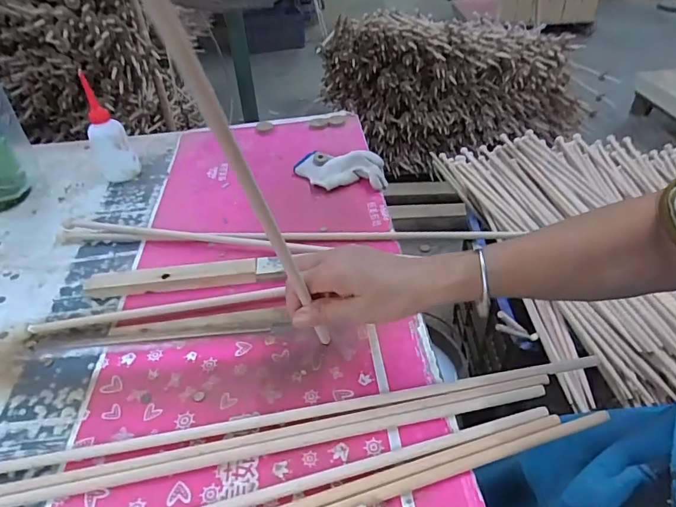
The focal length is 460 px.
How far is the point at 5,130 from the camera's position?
2.351ft

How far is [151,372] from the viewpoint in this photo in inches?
18.92

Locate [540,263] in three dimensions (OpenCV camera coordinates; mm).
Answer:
(171, 9, 387)

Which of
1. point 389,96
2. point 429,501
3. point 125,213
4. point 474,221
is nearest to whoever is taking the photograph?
point 429,501

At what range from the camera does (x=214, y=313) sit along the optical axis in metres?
0.540

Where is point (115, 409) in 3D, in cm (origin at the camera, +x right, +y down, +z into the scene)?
(-21.7, 15.2, 44.8)

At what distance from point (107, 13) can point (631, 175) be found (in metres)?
1.385

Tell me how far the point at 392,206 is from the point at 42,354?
1.261 m

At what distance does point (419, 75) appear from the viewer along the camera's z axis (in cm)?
156.0

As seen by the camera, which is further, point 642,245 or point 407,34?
point 407,34

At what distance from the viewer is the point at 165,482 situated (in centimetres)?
39.1

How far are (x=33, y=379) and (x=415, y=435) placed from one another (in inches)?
15.65

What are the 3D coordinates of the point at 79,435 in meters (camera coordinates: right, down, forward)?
(-0.242, 0.171, 0.430)

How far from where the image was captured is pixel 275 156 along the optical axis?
2.704 ft

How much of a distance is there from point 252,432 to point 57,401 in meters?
0.210

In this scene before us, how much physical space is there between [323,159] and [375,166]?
8.7cm

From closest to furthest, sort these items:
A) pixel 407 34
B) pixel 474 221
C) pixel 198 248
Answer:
pixel 198 248 < pixel 474 221 < pixel 407 34

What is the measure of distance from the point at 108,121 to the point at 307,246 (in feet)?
1.345

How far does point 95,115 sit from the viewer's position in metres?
0.726

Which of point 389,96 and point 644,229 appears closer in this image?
point 644,229

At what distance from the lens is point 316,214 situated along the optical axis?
671 millimetres

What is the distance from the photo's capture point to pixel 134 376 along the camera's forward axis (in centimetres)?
47.8

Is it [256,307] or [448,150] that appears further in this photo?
[448,150]
